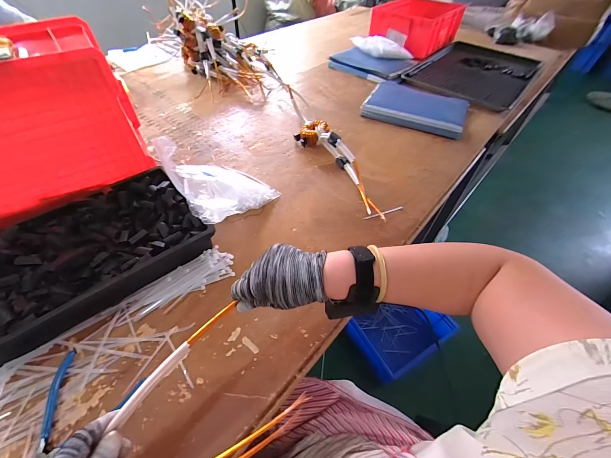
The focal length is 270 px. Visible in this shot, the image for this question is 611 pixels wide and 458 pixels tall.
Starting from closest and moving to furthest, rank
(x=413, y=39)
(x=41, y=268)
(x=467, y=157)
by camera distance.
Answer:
1. (x=41, y=268)
2. (x=467, y=157)
3. (x=413, y=39)

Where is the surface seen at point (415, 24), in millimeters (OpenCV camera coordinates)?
(454, -844, 1129)

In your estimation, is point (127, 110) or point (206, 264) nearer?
point (206, 264)

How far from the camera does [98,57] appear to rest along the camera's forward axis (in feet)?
1.46

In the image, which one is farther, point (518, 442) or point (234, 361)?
point (234, 361)

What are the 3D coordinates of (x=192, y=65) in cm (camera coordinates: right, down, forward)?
(-41.8, -60.6, 101.4)

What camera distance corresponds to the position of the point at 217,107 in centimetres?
90.1

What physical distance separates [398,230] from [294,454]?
17.56 inches

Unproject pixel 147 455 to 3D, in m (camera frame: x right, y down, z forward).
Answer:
(-0.197, 0.283, 0.342)

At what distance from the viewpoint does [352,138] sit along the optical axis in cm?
80.2

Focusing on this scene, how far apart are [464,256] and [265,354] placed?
12.30 inches

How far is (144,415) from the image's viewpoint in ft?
1.20

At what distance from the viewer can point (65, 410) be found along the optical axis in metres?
0.37

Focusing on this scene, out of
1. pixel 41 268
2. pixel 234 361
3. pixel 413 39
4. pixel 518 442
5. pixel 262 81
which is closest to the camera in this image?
pixel 518 442

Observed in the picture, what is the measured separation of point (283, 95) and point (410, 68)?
1.709 feet

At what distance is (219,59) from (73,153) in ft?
2.17

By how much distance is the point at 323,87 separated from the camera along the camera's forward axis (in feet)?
3.31

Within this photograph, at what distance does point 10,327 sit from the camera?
15.28 inches

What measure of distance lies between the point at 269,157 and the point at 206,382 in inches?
21.49

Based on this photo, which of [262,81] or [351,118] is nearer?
[351,118]

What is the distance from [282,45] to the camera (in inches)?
50.55

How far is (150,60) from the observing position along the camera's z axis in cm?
126.6
